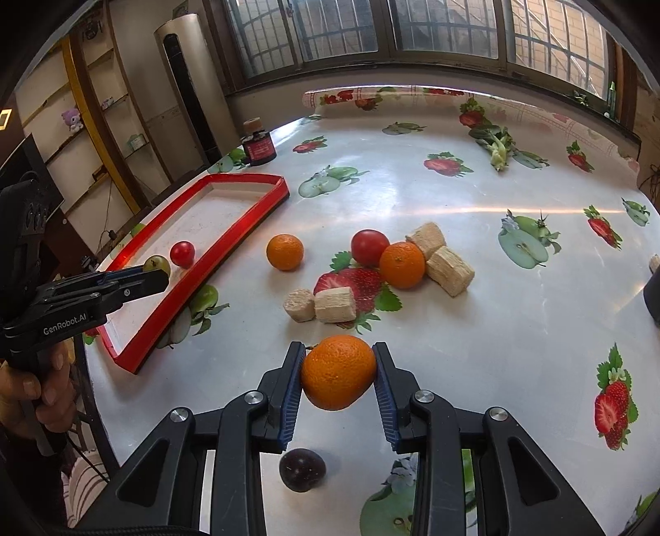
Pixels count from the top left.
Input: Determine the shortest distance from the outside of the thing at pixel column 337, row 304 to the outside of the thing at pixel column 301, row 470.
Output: Approx. 3.7 in
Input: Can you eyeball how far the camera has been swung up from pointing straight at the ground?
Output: Approx. 43°
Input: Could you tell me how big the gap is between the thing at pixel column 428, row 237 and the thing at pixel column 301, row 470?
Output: Approx. 6.4 in
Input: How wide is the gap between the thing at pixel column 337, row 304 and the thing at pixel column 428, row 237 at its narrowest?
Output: Approx. 2.5 in
